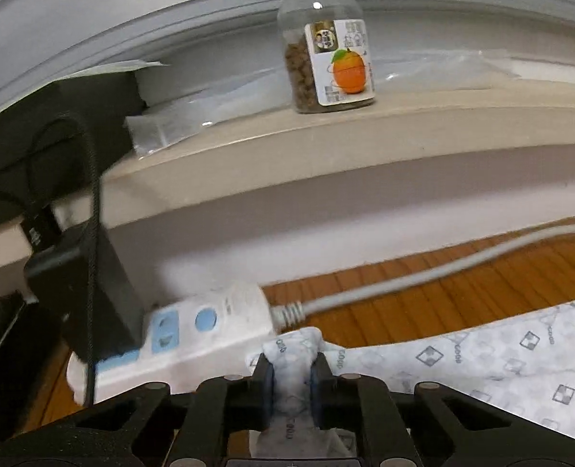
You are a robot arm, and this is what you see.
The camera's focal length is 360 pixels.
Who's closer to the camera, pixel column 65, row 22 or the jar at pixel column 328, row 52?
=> The jar at pixel column 328, row 52
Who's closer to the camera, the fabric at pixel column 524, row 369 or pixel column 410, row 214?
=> The fabric at pixel column 524, row 369
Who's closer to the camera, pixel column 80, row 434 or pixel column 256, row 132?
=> Pixel column 80, row 434
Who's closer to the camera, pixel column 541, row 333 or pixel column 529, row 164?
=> Pixel column 541, row 333
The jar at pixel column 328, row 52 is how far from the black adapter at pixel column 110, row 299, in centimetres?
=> Approximately 16.5 centimeters
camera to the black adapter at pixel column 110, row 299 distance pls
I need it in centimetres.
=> Approximately 15.9 centimeters
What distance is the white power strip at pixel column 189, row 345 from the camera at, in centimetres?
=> Approximately 16.5 centimeters
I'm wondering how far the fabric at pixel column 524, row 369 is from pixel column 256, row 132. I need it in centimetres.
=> Approximately 17.7 centimeters
